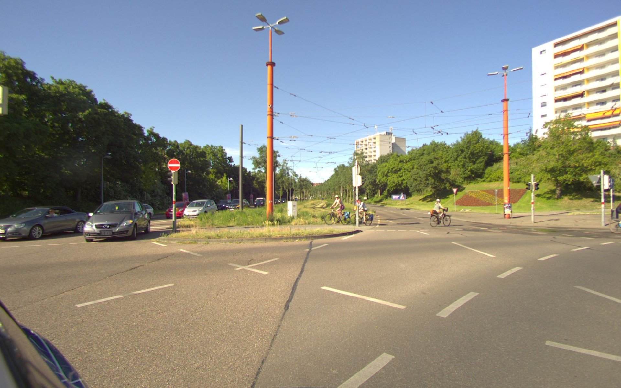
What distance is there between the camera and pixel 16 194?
100 ft

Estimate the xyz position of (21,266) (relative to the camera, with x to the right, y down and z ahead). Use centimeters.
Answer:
(-669, 169, 759)

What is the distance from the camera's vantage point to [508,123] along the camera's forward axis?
27958 millimetres

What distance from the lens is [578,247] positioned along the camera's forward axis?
34.1ft

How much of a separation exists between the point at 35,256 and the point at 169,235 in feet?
19.3

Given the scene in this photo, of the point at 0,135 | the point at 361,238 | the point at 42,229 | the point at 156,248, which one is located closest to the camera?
the point at 156,248

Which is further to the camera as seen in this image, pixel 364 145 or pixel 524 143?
pixel 524 143

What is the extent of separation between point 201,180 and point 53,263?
4870 centimetres

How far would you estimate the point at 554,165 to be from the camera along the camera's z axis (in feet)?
137

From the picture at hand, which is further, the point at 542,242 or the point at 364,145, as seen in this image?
the point at 364,145

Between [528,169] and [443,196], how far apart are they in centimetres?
1360

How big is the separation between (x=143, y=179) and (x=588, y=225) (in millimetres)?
47354

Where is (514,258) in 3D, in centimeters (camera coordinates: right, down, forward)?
(532, 163, 821)

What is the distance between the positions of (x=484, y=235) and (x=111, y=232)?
1604cm

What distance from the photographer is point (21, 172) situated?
2699cm

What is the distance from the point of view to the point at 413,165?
70.9 meters

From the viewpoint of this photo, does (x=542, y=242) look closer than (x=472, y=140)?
Yes

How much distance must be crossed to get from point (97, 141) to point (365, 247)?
3100 centimetres

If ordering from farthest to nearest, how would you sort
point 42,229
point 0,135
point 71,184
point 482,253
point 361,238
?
point 71,184
point 0,135
point 42,229
point 361,238
point 482,253

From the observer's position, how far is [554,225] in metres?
21.6

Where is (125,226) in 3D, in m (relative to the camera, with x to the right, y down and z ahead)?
(-7.32, 1.32, 13.14)

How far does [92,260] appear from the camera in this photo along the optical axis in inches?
327

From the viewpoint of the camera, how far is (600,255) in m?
8.84
